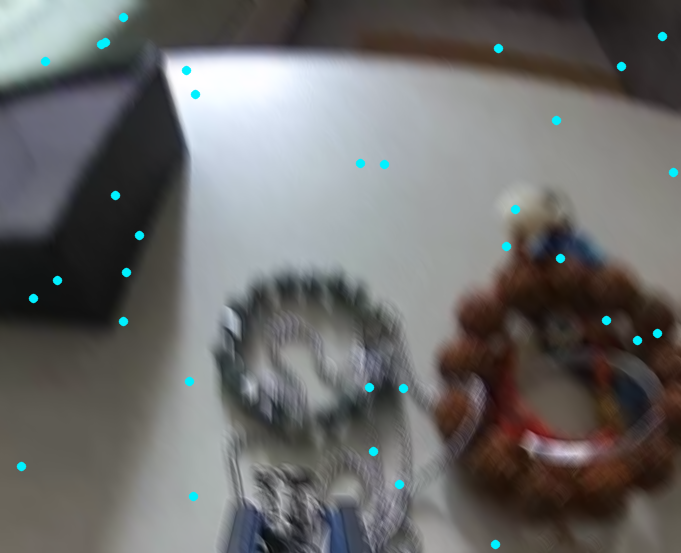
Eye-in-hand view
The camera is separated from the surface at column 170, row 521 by one hundred forty-five millimetres.
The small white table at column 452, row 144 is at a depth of two hundred fifty-five millimetres.
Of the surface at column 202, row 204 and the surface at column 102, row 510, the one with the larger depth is the surface at column 202, row 204.
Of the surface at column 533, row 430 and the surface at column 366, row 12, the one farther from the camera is the surface at column 366, row 12.
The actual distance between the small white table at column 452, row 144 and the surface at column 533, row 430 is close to one hundred fifty-seven millimetres.
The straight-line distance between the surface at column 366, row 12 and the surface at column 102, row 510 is one thousand four hundred sixty-nine millimetres.
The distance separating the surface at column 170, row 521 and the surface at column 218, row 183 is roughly one hundred fifty-seven millimetres.
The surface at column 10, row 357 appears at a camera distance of one hundred eighty-six millimetres.
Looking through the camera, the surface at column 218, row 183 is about two hundred forty-three millimetres away.
